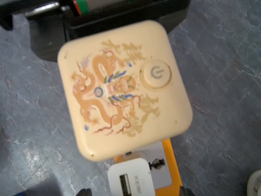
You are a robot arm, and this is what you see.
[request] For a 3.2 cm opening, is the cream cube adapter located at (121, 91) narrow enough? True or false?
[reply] False
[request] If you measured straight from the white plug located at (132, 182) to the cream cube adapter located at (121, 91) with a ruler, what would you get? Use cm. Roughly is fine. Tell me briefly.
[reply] Estimated: 5 cm.
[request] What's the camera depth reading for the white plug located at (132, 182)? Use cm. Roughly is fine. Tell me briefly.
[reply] 9 cm.
